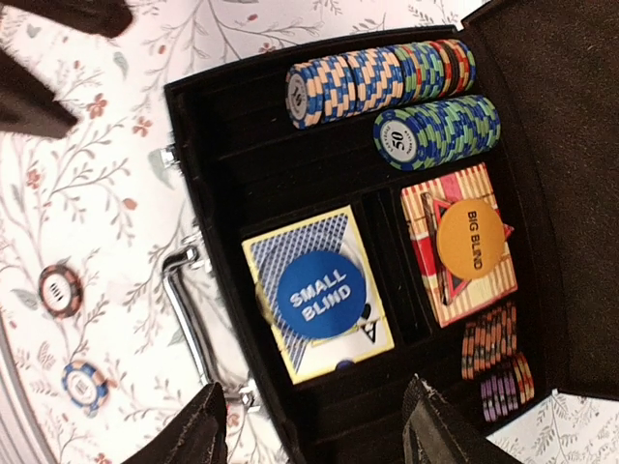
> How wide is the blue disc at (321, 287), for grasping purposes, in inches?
1.9 inches
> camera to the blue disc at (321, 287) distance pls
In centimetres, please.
17.0 centimetres
